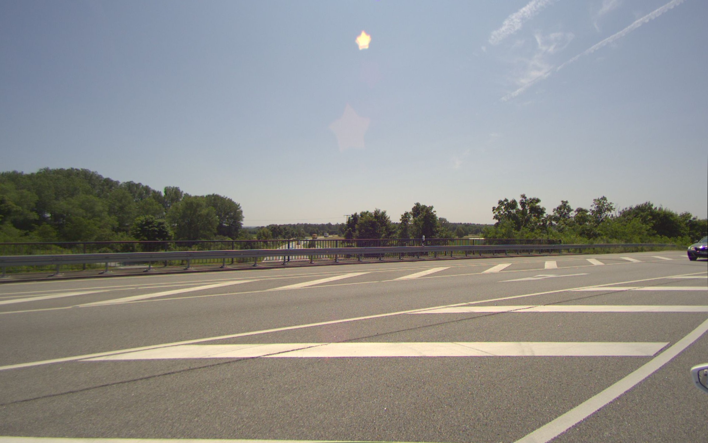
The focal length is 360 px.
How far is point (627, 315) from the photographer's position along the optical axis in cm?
622

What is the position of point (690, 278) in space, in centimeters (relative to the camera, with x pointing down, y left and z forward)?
(152, -966, 1050)

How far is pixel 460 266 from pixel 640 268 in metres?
6.59

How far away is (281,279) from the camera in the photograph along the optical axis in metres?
10.6

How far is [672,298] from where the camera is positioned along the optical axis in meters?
7.66

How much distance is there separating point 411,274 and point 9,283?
37.5ft

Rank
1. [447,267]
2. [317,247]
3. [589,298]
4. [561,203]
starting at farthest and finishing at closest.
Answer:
[561,203], [317,247], [447,267], [589,298]

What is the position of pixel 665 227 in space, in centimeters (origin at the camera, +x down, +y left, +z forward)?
(55, -4725, 5561)

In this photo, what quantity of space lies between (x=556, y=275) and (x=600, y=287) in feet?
7.98

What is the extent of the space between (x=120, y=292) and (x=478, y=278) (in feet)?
30.6

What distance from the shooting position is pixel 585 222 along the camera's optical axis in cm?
4210

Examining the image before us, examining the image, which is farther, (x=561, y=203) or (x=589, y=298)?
(x=561, y=203)

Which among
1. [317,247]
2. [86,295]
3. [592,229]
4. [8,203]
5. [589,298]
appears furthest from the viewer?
[8,203]

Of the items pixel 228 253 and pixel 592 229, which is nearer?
pixel 228 253

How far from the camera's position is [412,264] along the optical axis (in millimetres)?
15688

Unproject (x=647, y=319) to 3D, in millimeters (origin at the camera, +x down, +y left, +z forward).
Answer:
(1494, -4754, 5941)

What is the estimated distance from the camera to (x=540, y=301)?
23.6 ft

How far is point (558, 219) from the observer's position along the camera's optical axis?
42.8 m

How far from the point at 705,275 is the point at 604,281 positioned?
4346 millimetres

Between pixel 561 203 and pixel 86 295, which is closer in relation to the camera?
pixel 86 295

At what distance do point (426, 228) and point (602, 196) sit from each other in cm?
2203

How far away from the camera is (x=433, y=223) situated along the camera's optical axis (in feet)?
174

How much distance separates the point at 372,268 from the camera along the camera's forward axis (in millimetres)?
13559
